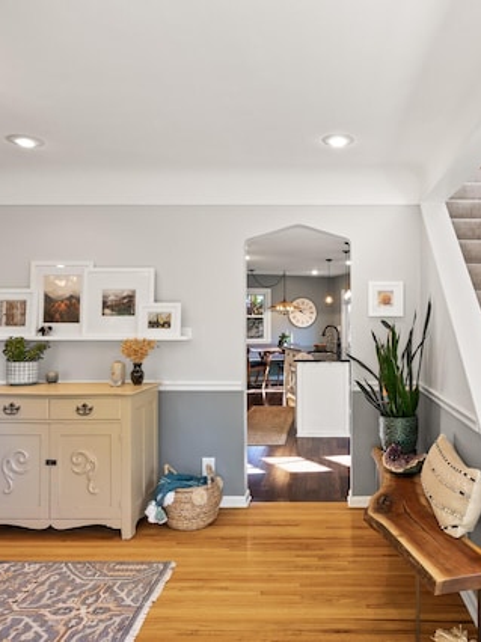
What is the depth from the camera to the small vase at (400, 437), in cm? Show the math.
Opposite edges: (378, 434), (418, 434)
Real span across the view ≈ 24.4 cm
Apparent span = 418 - 378 = 40 px
Focal length ≈ 500 px
Distance = focal length · real span / apparent span = 500 · 24.4 / 40 = 305.0 cm
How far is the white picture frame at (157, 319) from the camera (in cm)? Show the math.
Opposite edges: (138, 321), (181, 321)
Real span across the view ≈ 31.3 cm
Apparent span = 181 - 138 = 43 px
Distance = focal length · real span / apparent span = 500 · 31.3 / 43 = 364.0 cm
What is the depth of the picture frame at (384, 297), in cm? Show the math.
Opposite edges: (367, 299), (404, 299)
Real span across the view ≈ 26.5 cm
Apparent span = 404 - 367 = 37 px
Distance = focal length · real span / apparent span = 500 · 26.5 / 37 = 358.1 cm
